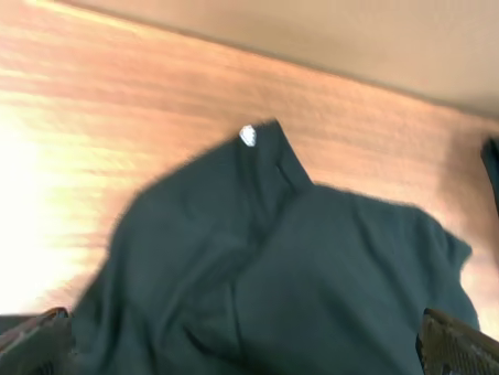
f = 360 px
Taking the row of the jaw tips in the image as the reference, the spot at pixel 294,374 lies below it.
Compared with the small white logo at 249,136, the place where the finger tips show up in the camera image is lower.
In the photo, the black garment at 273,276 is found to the right of the gripper.
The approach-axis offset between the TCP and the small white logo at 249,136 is 12.0 in.
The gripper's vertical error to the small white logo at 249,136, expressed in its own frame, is 1.4 in down.
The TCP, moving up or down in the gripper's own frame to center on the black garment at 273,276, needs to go 5.9 in down.
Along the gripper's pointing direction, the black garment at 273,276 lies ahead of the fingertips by 8.3 in.
